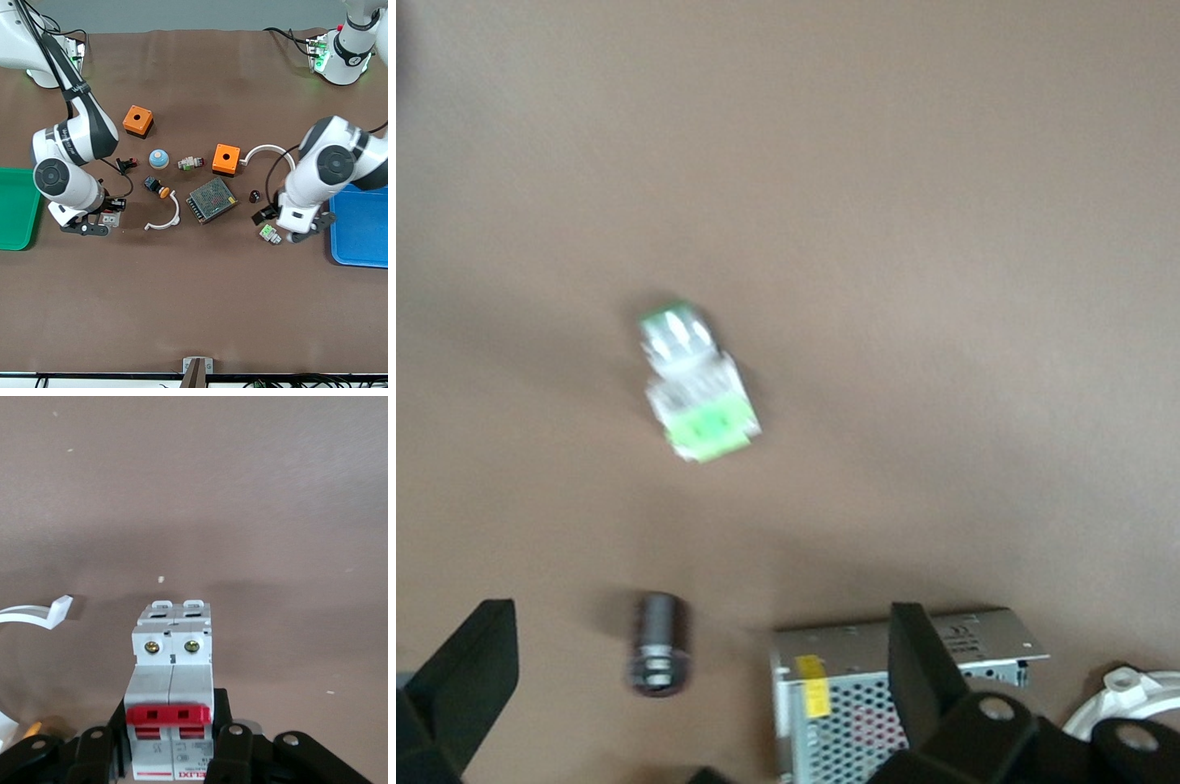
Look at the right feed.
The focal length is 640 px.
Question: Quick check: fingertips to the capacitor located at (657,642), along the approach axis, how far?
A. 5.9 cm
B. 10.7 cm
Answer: B

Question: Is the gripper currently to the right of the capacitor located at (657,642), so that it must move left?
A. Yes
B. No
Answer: A

